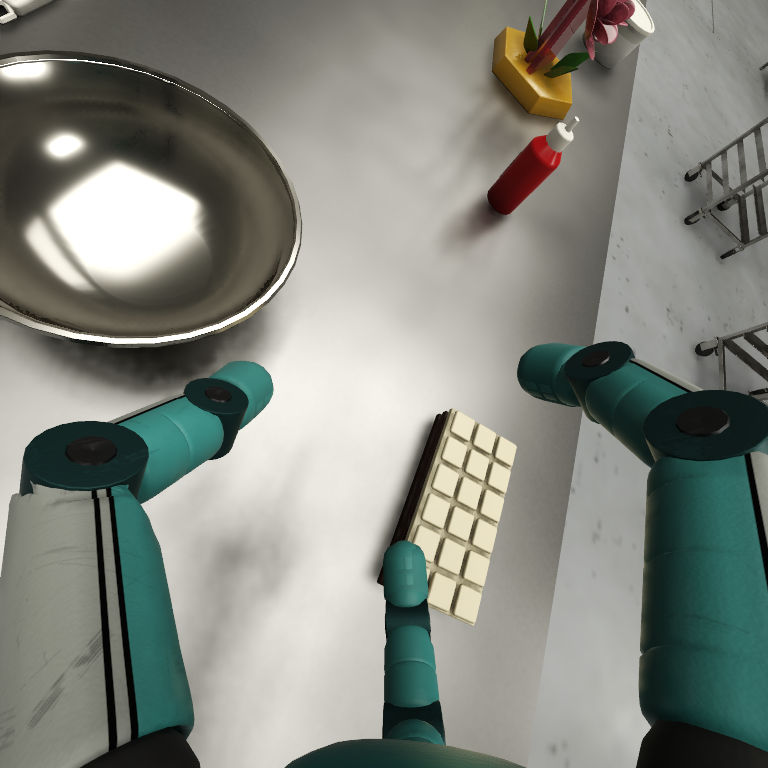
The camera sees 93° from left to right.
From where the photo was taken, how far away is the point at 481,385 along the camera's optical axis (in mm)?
375

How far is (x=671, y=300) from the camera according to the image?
2.314 metres

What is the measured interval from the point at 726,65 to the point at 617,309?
5215 mm

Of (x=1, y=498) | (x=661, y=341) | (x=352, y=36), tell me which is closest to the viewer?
(x=1, y=498)

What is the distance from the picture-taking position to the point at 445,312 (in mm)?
383

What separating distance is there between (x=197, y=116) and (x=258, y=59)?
0.600 ft

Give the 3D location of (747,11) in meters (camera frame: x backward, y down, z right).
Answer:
(-6.056, -6.194, 6.044)

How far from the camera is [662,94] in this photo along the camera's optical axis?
10.875ft

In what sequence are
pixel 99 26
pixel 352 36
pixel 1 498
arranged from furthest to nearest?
pixel 352 36 > pixel 99 26 > pixel 1 498

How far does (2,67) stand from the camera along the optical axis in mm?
209

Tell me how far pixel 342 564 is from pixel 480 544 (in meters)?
0.108

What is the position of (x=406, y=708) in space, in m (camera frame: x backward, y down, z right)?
(-0.115, 0.102, 0.007)

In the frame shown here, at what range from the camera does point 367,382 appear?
1.061 ft

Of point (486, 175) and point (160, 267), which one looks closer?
point (160, 267)

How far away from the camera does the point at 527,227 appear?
19.02 inches

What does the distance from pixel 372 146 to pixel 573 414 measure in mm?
380

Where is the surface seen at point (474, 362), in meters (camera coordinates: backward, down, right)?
(-0.380, -0.022, 0.094)

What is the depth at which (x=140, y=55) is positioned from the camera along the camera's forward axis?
32.6 centimetres

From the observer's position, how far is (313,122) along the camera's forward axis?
38.5 centimetres

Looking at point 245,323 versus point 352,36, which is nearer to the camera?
point 245,323

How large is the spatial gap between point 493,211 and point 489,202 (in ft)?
0.040

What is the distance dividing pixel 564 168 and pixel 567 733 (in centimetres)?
166.9

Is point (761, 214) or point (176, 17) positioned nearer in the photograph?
point (176, 17)
